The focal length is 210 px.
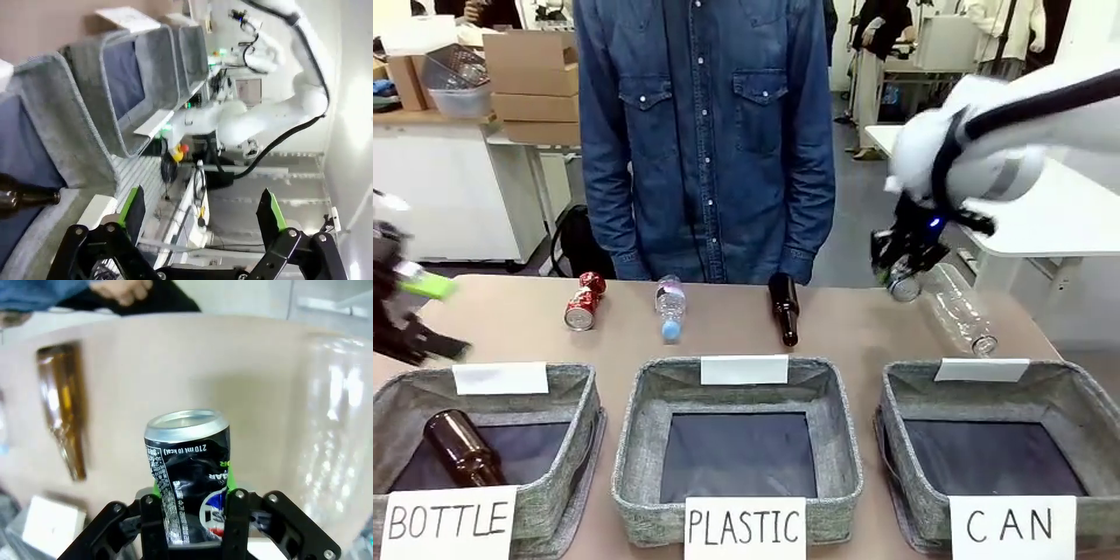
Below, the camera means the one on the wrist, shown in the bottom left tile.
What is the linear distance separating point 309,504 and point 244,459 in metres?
0.13

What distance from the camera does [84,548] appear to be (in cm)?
7.4

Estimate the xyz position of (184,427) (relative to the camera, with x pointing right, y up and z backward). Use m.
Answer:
(-0.001, -0.002, -0.104)

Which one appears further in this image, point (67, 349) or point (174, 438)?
point (67, 349)

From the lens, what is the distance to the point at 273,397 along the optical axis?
22.3 cm

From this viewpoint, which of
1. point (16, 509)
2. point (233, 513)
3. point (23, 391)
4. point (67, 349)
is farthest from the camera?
point (16, 509)

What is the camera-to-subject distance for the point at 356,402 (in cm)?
20.2

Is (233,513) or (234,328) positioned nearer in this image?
(233,513)

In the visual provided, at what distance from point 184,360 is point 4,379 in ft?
1.12

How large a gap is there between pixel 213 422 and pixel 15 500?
0.58 m

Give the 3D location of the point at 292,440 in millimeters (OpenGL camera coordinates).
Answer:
(127, -20, -234)

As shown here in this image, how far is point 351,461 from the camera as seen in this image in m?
0.23

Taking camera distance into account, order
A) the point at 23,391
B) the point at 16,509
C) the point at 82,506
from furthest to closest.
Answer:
the point at 16,509, the point at 82,506, the point at 23,391

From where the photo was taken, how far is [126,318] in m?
0.22

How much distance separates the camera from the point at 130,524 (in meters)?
0.10

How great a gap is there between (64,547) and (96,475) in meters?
0.14

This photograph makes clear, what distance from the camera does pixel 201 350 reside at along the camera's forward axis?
0.726 feet

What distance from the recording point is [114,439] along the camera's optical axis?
27.8cm

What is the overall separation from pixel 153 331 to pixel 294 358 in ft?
0.52

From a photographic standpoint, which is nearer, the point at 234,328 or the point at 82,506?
the point at 234,328

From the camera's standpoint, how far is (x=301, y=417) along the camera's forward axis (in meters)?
0.22

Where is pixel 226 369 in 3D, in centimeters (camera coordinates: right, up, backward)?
(4.3, 5.9, -22.3)

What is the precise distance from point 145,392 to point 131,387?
0.062 feet
